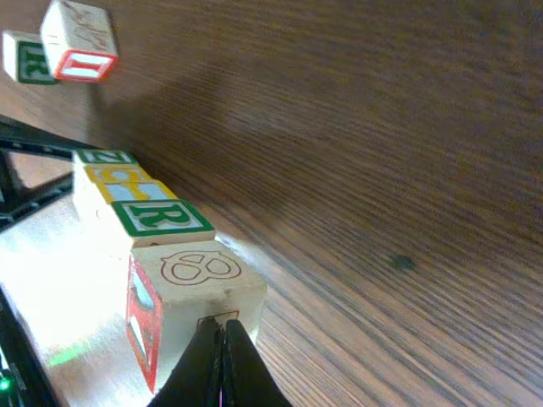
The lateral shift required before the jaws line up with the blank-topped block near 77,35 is 3.0 in left.
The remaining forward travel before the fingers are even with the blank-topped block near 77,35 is 5.7 in.
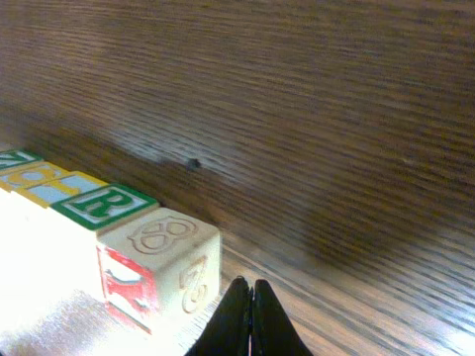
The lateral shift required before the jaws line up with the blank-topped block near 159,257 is 1.0 in left.
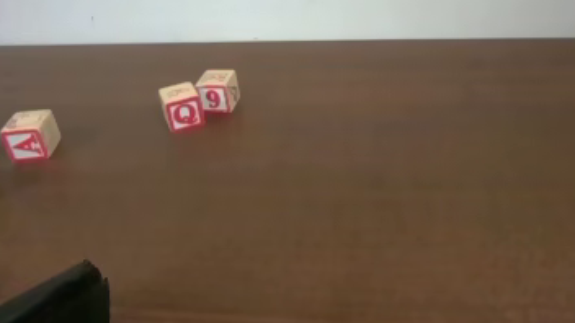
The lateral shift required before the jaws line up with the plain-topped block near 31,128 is 10.4 in left.
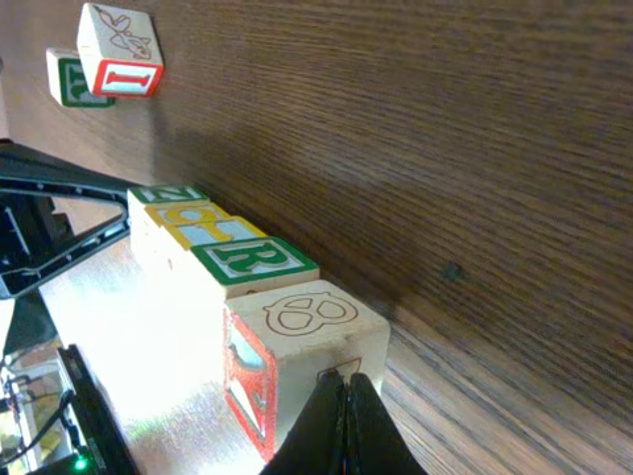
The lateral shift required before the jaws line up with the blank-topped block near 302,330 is 0.4 in left.
